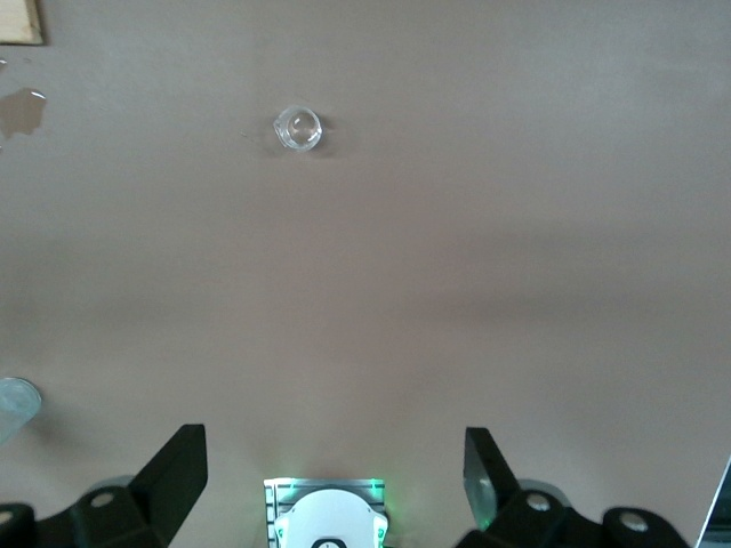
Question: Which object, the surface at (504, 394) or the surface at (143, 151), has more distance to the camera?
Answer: The surface at (504, 394).

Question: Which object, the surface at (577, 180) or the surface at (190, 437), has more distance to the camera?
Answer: The surface at (577, 180).

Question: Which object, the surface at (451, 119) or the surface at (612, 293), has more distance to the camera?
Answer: The surface at (612, 293).

